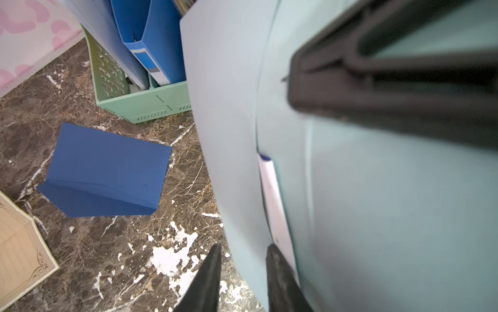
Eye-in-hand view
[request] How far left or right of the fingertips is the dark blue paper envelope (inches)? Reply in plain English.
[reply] About 10.2 in to the left.
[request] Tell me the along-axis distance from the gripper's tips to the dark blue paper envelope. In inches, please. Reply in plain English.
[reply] Still 8.5 in.
